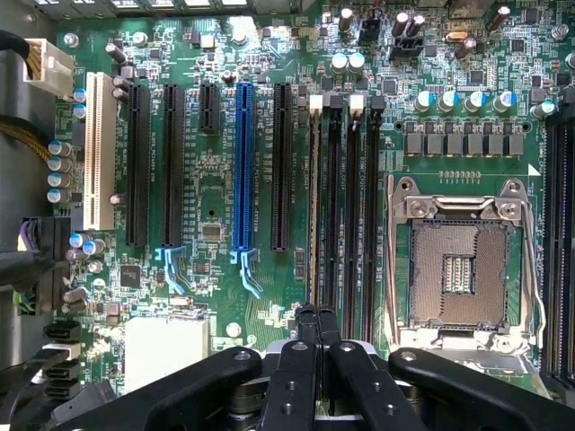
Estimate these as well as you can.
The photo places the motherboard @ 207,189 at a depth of 7.9in.
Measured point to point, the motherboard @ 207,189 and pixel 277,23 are 3.9in apart.
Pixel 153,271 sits 8.0in from the camera.
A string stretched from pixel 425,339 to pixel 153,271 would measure 6.1in.
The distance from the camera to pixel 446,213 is 7.4in.
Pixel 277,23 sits 7.7in from the camera.
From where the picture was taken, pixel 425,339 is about 7.4in away.
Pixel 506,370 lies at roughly 7.1in from the camera.
